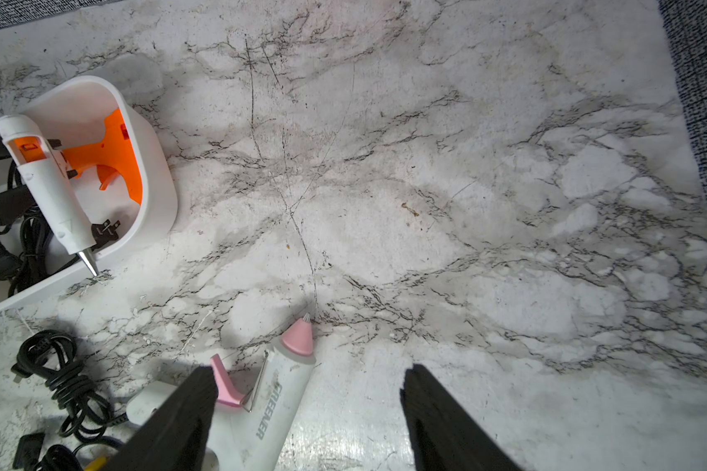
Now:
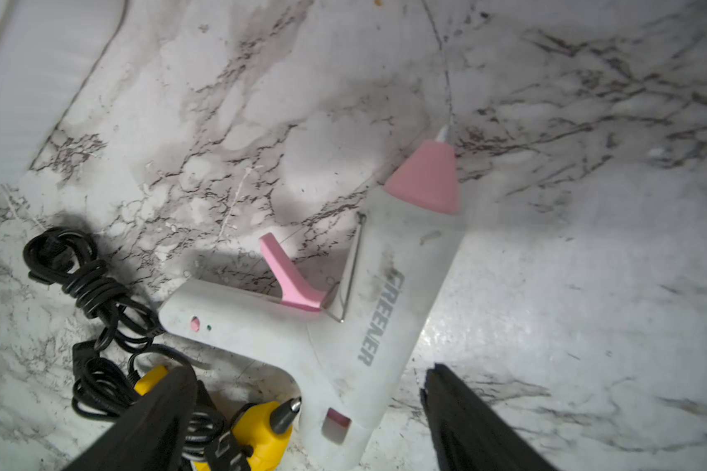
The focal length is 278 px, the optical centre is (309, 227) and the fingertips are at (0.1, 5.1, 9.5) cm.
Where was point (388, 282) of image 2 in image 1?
[275, 389]
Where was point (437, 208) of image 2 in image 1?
[299, 353]
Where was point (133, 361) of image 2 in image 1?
[76, 453]
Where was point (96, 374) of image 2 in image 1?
[54, 460]
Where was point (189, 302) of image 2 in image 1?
[153, 397]
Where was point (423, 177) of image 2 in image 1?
[295, 337]
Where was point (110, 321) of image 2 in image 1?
[77, 412]
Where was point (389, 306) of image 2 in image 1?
[274, 403]
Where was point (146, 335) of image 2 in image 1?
[103, 425]
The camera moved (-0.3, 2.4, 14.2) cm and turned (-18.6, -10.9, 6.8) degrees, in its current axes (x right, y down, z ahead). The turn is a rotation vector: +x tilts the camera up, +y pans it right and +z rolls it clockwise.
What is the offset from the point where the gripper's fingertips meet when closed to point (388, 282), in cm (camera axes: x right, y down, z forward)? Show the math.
Same point in image 1: (275, 389)
Lens distortion: small
Without the rotation = (275, 389) rotated by (18.6, 10.9, -6.8) degrees = (341, 284)
Parallax in x = 341 − 388 = -47 px
Pixels from centre = 341 − 309 = 32 px
Depth = (focal length × move right − pixels from centre × move ahead) / parallax = (278 × (-0.3) − 32 × 14.2) / (-47) = (-83.4 − 454.4) / (-47) = -537.8 / (-47) = 11.4 cm
Right of the camera ≈ 3.2 cm
Down from the camera ≈ 2.1 cm
From the fingertips = (right, down, depth) − fingertips = (3.2, 2.1, 11.4) − (0.1, 5.1, 9.5) = (3.1, -3.0, 1.9) cm
Between the fingers? no
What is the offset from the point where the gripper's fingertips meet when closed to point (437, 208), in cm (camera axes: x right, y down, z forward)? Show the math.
Same point in image 1: (299, 353)
Lens distortion: small
Without the rotation = (299, 353) rotated by (18.6, 10.9, -6.8) degrees = (360, 253)
Parallax in x = 360 − 437 = -77 px
Pixels from centre = 360 − 309 = 51 px
Depth = (focal length × move right − pixels from centre × move ahead) / parallax = (278 × (-0.3) − 51 × 14.2) / (-77) = (-83.4 − 724.2) / (-77) = -807.6 / (-77) = 10.5 cm
Right of the camera = (x − centre x) × depth / focal length = (437 − 309) × 10.5 / 278 = 4.8 cm
Down from the camera = (y − centre y) × depth / focal length = (208 − 227) × 10.5 / 278 = -0.7 cm
From the fingertips = (right, down, depth) − fingertips = (4.8, -0.7, 10.5) − (0.1, 5.1, 9.5) = (4.7, -5.8, 1.0) cm
Between the fingers? no
